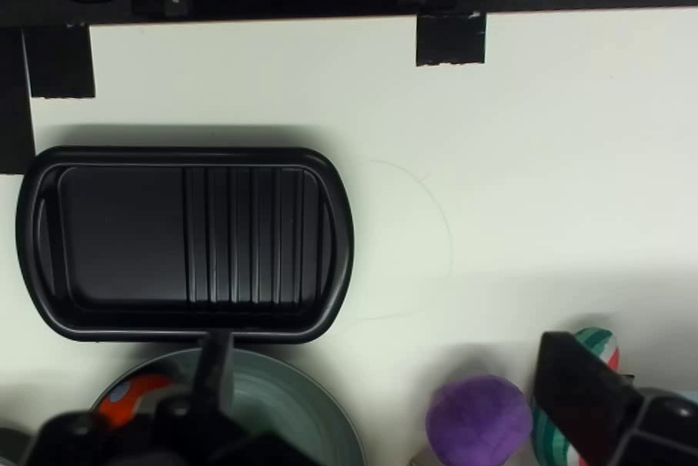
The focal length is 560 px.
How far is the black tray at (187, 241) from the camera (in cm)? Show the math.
Physical size ≈ 25.5 cm
Opposite edges: (17, 243), (351, 246)
Size in pixels = √((351 − 17)² + (246 − 243)²) = 334 px
Distance = focal length × physical size / size in pixels = 560 × 25.5 / 334 = 42.8 cm
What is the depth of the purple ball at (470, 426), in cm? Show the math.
Physical size ≈ 8.0 cm
Opposite edges: (428, 440), (529, 408)
Size in pixels = √((529 − 428)² + (440 − 408)²) = 106 px
Distance = focal length × physical size / size in pixels = 560 × 8.0 / 106 = 42.3 cm
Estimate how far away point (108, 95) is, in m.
0.43
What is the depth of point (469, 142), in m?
0.43
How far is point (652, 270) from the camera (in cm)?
45.5
